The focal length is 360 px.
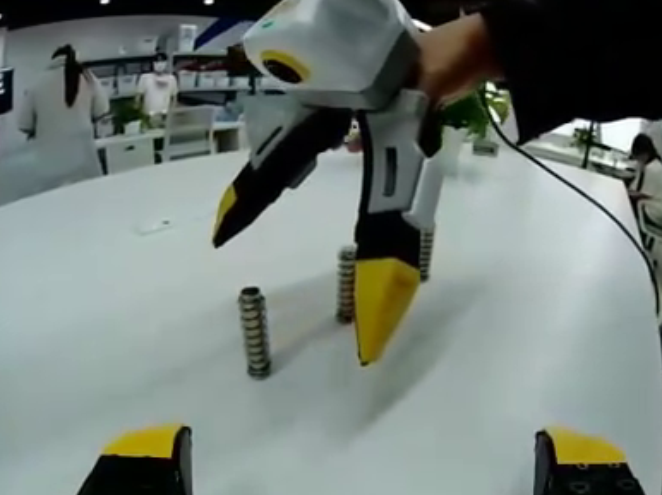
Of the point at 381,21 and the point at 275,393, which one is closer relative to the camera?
the point at 381,21

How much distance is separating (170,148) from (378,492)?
306.0 cm

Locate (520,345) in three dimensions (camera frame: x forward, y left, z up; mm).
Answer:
(241, -143, -74)

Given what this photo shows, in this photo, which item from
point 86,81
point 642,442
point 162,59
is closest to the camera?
point 642,442

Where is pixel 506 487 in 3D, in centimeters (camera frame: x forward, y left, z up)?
(13.2, -8.2, -11.7)

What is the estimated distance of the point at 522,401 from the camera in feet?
0.61

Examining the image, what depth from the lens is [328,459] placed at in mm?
157

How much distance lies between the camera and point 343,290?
266mm

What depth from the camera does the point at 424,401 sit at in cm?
19.4

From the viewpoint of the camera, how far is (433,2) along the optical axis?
14.934ft

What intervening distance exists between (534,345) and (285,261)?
25.2 cm

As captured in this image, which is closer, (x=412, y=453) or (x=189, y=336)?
(x=412, y=453)

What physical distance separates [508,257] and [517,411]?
257mm

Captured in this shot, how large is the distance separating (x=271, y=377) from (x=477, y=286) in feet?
0.72

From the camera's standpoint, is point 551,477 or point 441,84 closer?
point 551,477

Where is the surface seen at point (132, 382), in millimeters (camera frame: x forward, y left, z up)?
(198, 131, -84)

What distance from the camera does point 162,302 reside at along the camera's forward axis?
0.960ft

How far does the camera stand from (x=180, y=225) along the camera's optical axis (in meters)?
0.48

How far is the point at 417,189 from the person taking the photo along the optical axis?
0.535 ft

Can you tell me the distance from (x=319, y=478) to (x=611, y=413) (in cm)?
18.7

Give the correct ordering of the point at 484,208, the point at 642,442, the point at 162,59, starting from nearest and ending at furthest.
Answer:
the point at 642,442
the point at 484,208
the point at 162,59

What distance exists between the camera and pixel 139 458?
3.05 inches

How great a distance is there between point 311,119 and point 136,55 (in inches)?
220.52
